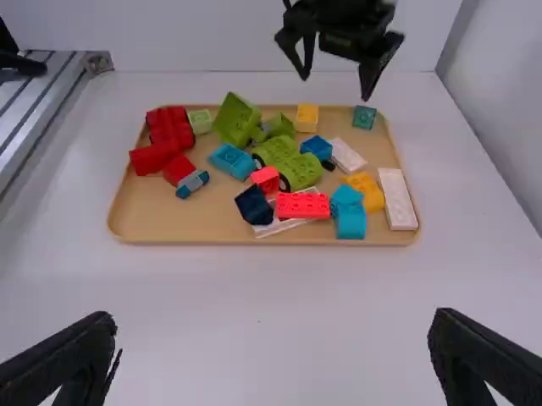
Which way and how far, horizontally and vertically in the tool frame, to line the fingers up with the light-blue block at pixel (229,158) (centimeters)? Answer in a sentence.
The alignment correction needed for the light-blue block at pixel (229,158) in the gripper's frame is 6.1 centimeters to the left and 6.6 centimeters down.
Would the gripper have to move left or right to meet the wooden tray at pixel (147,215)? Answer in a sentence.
The wooden tray at pixel (147,215) lies to the gripper's left.
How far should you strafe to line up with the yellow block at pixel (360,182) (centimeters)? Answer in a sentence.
Measured left/right from the fingertips, the yellow block at pixel (360,182) sits 11.1 centimeters to the right.
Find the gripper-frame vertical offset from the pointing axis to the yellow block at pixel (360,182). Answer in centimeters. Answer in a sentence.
The up/down move of the end effector in its own frame that lines it up with the yellow block at pixel (360,182) is 8.5 centimeters down.
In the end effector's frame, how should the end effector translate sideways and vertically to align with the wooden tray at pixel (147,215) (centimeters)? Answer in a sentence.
The in-plane displacement from the gripper axis to the wooden tray at pixel (147,215) amounts to 15.6 centimeters to the left and 11.6 centimeters down.
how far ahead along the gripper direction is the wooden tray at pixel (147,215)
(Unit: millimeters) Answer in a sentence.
The along-axis distance from the fingertips to the wooden tray at pixel (147,215) works out to 295 millimeters.
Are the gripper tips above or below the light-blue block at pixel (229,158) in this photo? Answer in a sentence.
The gripper tips appear below the light-blue block at pixel (229,158) in the photo.
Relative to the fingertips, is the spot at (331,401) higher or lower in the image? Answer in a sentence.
The spot at (331,401) is lower in the image.
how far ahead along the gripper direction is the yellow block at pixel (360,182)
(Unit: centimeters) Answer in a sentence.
Measured along the approach axis, the fingertips are short of the yellow block at pixel (360,182) by 32.9 centimeters.
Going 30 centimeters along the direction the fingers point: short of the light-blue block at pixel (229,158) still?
yep
